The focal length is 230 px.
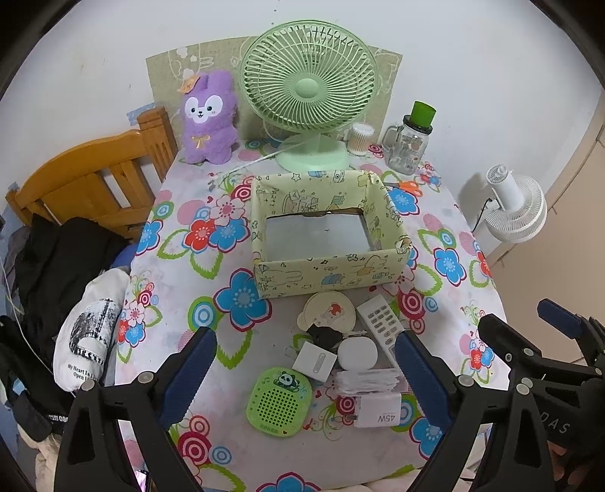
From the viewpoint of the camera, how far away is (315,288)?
31.3cm

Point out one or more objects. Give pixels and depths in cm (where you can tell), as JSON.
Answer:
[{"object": "purple plush", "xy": [208, 117], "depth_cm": 38.7}, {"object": "white oval case", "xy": [357, 354], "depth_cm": 28.2}, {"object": "yellow patterned box", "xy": [329, 273], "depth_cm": 27.4}, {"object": "green fan", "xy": [308, 91], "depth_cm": 26.8}, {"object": "white remote", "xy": [380, 318], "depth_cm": 30.4}, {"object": "glass mug jar", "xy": [410, 146]}]

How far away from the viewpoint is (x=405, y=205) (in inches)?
17.77

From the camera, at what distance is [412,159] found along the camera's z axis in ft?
1.51

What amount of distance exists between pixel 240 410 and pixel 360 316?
208mm

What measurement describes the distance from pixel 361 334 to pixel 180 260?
1.001 feet

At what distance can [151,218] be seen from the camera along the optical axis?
0.39 m

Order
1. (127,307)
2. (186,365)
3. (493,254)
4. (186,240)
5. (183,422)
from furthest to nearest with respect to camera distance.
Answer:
(493,254) > (186,240) > (127,307) > (183,422) > (186,365)

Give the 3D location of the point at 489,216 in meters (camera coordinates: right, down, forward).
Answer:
(0.669, -0.172, 0.630)

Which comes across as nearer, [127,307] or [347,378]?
[347,378]

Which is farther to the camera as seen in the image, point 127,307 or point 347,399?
point 127,307

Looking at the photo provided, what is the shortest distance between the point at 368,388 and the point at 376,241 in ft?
0.72

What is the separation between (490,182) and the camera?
54.3 centimetres

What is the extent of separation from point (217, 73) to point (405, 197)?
50.3 cm

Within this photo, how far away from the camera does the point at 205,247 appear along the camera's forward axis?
1.194 ft

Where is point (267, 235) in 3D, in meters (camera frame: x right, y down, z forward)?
(-0.059, -0.046, 0.370)

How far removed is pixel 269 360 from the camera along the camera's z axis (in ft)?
0.93

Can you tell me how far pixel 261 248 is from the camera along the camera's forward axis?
0.26 m
